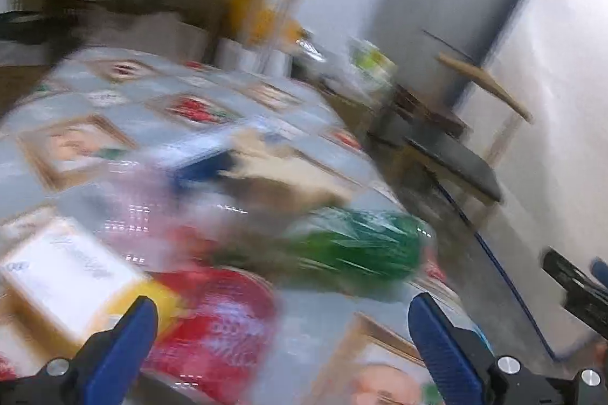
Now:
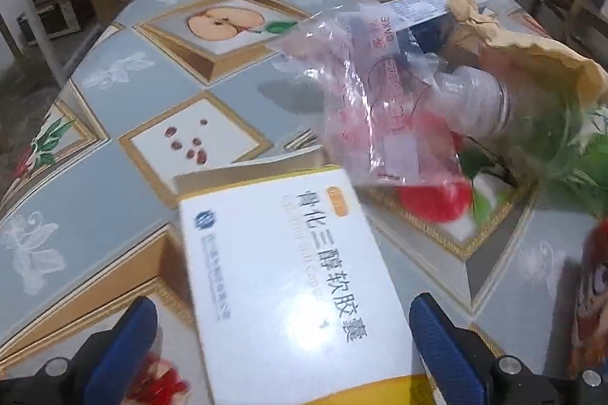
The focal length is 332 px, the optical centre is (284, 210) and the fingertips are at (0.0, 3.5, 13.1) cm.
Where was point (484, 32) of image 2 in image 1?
[246, 163]
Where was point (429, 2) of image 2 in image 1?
[215, 138]
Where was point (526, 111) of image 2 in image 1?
[259, 219]
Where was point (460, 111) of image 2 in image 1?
[205, 224]
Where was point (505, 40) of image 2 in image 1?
[255, 171]
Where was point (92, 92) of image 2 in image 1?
out of view
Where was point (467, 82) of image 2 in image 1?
[213, 203]
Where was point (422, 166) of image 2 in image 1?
[174, 260]
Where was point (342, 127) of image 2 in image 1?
[123, 233]
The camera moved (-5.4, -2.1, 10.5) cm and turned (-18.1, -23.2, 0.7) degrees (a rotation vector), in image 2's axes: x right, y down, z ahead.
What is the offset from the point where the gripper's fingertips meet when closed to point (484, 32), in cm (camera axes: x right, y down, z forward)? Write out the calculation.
In image 1: (246, 163)
Lens distortion: too large to triangulate
Depth by eye ≈ 17.4 cm
Right of the camera ≈ 13.8 cm
Down from the camera ≈ -12.3 cm
From the fingertips = (right, down, depth) - fingertips = (13.8, -12.3, 17.4) - (0.0, 3.5, 13.1) = (13.8, -15.8, 4.3) cm
If I closed now, would that point be between the fingertips? no
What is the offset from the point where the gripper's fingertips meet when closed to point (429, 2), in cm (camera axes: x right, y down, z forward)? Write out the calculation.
In image 1: (215, 138)
Lens distortion: too large to triangulate
Depth by eye ≈ 21.4 cm
Right of the camera ≈ 11.9 cm
Down from the camera ≈ -17.1 cm
From the fingertips = (right, down, depth) - fingertips = (11.9, -17.1, 21.4) - (0.0, 3.5, 13.1) = (11.9, -20.6, 8.3) cm
If I closed now, would that point be between the fingertips? no
